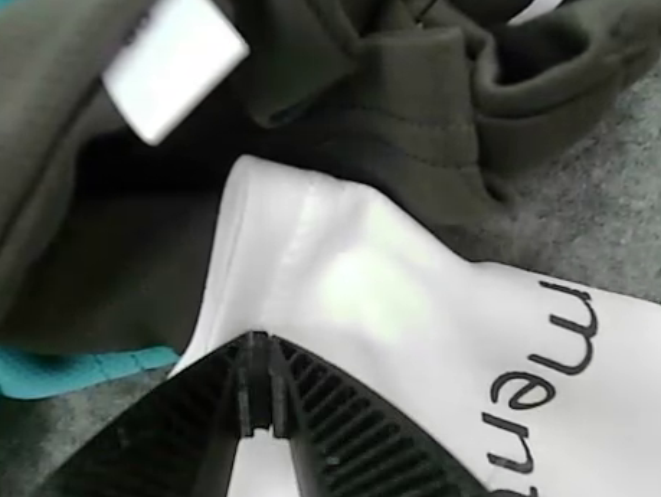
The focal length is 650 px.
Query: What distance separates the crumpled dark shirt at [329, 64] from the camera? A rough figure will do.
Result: About 4 in.
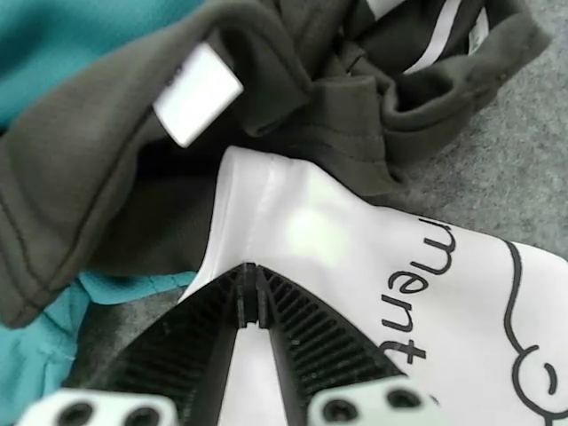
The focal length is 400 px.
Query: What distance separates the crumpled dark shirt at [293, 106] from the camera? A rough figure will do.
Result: About 4 in.
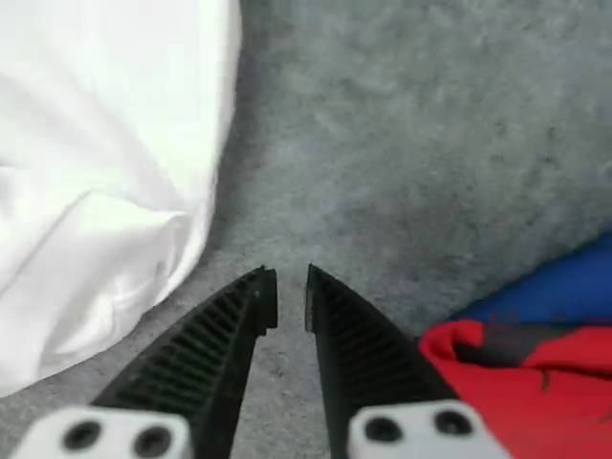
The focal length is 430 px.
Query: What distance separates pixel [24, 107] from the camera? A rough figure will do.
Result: About 5 in.
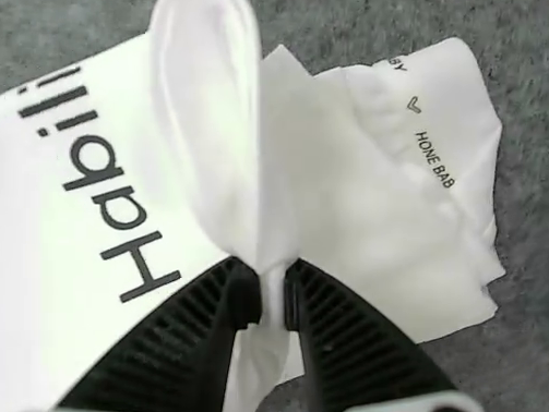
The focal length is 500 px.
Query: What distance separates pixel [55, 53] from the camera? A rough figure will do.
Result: About 6 in.
